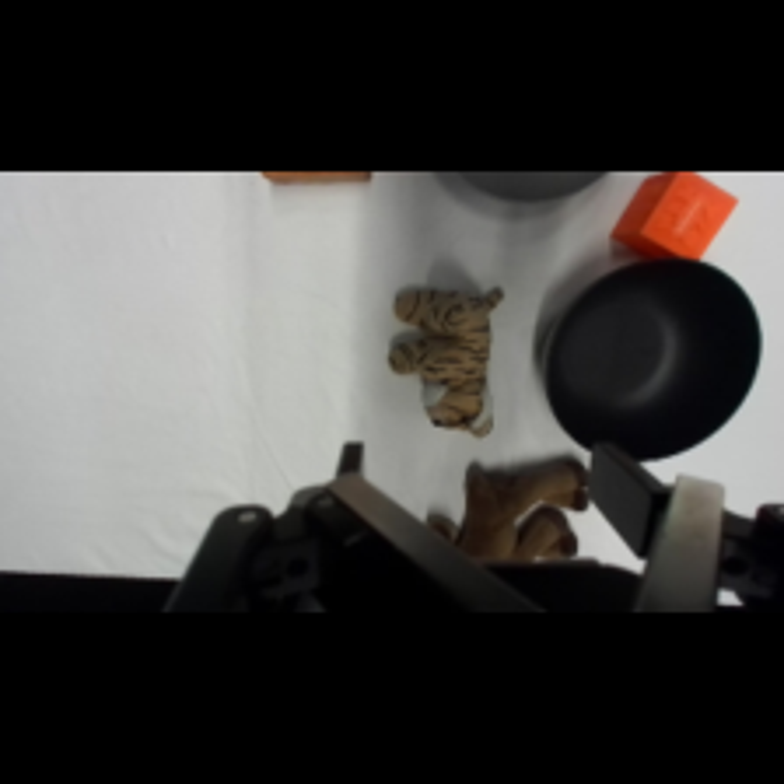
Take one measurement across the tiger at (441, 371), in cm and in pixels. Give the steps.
Real size ≈ 12.5 cm
Opposite edges: (437, 425), (448, 289)
Size in the image = √((448 − 437)² + (425 − 289)²) = 136 px
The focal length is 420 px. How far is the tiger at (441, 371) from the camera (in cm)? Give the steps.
Depth = focal length × real size / size in the image = 420 × 12.5 / 136 = 38.6 cm
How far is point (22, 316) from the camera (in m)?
0.423
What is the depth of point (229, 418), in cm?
45.2
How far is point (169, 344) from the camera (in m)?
0.430
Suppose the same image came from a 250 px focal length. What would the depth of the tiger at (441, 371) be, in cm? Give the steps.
Depth = focal length × real size / size in the image = 250 × 12.5 / 136 = 23.0 cm
